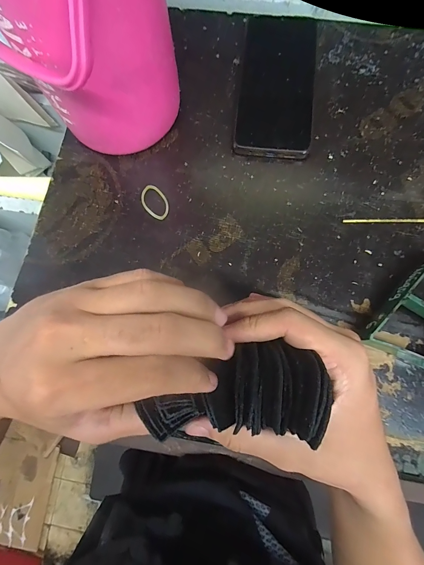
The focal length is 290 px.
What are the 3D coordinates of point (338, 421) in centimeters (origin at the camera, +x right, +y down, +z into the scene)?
(7.0, 7.7, 15.8)

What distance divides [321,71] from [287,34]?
5.1 centimetres

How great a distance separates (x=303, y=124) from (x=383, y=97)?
9.4 cm

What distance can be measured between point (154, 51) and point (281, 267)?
189mm

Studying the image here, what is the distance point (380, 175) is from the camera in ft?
0.886

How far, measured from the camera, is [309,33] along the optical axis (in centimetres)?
29.2

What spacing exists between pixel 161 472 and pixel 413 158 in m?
0.509

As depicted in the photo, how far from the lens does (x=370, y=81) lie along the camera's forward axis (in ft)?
0.963

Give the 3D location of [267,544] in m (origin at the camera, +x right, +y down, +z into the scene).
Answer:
(0.061, 0.290, 0.317)

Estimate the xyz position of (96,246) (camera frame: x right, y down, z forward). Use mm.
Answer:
(-106, -33, 262)

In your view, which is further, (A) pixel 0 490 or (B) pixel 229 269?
(A) pixel 0 490

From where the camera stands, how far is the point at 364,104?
28.7 cm

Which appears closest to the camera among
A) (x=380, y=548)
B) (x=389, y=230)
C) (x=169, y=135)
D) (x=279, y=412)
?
(x=279, y=412)

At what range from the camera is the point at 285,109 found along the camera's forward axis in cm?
27.7

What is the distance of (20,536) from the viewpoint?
4.452 feet

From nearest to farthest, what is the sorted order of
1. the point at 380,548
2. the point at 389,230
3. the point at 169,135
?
the point at 380,548 → the point at 389,230 → the point at 169,135

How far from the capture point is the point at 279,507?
378 mm

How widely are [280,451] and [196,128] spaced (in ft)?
0.932

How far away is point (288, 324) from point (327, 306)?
10.0 cm

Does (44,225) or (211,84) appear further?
(211,84)

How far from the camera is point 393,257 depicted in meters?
0.253

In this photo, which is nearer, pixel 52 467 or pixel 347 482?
pixel 347 482

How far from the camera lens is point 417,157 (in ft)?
0.900
